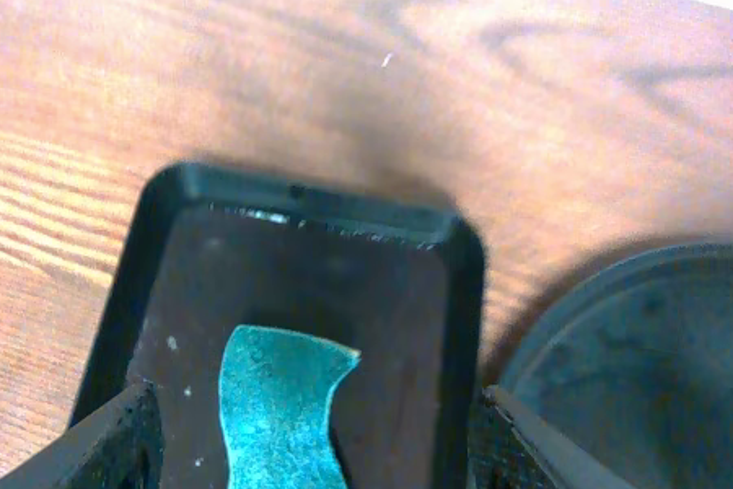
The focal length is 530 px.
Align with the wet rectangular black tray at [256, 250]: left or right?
left
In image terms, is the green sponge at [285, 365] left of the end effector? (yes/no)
yes
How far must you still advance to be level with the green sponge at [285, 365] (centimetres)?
13.4
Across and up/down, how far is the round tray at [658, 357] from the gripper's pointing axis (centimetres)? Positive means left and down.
-19.9, 13.1
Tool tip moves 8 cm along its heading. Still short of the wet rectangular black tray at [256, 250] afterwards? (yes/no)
yes
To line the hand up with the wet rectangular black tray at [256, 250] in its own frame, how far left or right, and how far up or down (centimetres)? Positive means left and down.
3.5, 7.9
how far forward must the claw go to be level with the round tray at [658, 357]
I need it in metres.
0.170
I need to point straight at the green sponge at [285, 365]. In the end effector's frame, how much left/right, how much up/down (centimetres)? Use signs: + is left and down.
1.5, 10.5
